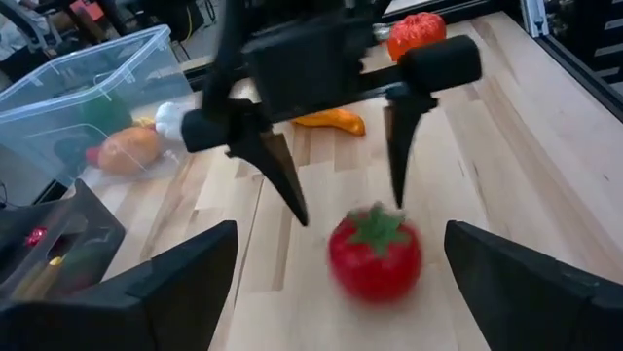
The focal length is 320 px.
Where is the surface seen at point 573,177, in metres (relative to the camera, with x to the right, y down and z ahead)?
(0.220, 0.000, 0.264)

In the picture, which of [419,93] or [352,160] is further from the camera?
[352,160]

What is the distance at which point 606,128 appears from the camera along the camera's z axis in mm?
288

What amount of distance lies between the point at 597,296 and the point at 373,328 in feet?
0.632

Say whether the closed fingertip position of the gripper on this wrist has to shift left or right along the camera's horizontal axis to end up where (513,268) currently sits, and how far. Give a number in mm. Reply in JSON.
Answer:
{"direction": "right", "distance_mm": 38}

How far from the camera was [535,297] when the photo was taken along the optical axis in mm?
68

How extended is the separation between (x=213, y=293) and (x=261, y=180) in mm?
297

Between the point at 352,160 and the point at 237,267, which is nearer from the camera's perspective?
the point at 237,267

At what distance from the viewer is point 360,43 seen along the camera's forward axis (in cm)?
13.5

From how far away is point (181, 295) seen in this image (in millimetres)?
71

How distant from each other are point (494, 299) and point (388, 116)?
0.487 feet

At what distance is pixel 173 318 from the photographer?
6.8 centimetres

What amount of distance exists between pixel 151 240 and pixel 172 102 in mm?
202

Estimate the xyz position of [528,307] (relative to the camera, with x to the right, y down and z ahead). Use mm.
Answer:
(48, 29, 71)

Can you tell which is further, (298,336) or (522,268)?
(298,336)

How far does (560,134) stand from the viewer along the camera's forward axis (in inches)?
11.79

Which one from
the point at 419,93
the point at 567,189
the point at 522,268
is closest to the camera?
the point at 522,268

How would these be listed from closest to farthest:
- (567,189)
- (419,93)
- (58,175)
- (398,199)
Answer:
(419,93) → (398,199) → (567,189) → (58,175)

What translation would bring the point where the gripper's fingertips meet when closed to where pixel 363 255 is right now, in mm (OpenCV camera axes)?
(22, 32, 98)

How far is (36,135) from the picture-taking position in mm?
402

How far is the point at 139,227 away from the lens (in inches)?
15.30

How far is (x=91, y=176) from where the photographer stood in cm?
47.1

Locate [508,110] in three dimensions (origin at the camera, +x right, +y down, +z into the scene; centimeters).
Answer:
(21.2, -7.4, 34.1)

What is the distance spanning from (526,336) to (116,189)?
52.4 centimetres

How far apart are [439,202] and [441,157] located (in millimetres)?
59

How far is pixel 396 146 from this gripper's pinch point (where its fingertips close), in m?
0.113

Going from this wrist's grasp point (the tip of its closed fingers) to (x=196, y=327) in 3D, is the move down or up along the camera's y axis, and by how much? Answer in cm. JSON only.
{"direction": "down", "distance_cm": 1.8}
